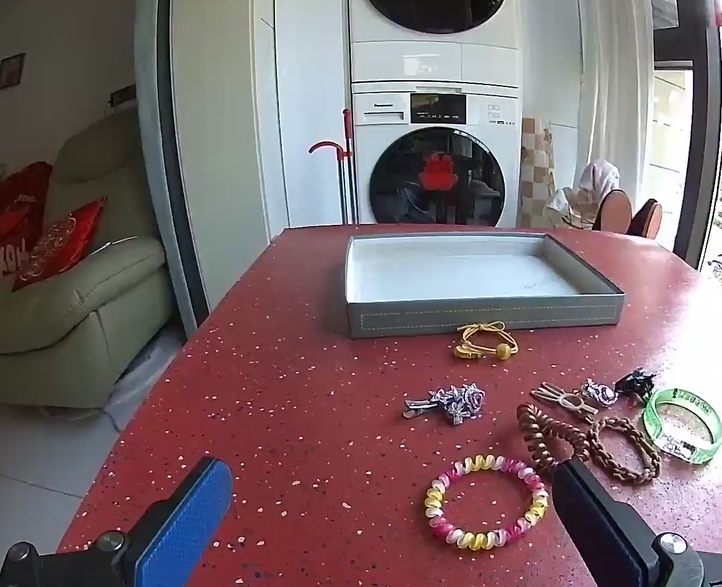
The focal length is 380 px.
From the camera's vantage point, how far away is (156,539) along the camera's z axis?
6.4 centimetres

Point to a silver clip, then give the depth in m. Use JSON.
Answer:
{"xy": [451, 402], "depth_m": 0.254}

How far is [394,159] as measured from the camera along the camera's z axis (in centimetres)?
130.7

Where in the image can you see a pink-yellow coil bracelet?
[487, 504]

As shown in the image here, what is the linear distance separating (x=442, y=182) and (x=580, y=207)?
19.37 inches

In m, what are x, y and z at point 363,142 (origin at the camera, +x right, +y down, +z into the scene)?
(0.002, -0.538, 1.289)

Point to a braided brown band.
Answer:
[625,450]

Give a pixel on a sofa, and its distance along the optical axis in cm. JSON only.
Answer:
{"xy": [69, 298], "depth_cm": 77.2}

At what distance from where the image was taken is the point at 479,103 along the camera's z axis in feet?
3.932

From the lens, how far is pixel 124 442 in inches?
9.61

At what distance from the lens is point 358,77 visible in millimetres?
1188

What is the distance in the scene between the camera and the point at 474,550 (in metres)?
0.156

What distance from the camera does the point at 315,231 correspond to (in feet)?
2.267

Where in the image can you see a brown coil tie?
[541,436]

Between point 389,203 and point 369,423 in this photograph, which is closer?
point 369,423

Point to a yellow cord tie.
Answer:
(487, 343)

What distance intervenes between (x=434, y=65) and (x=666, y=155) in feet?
3.297

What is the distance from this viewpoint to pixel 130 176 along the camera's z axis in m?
1.269

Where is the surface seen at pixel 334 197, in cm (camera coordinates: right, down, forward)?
(-9.9, -35.8, 140.1)

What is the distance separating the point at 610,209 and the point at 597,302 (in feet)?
2.526

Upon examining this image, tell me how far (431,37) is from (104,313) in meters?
1.330

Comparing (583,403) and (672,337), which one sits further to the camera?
(672,337)

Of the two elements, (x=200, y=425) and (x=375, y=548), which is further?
(x=200, y=425)
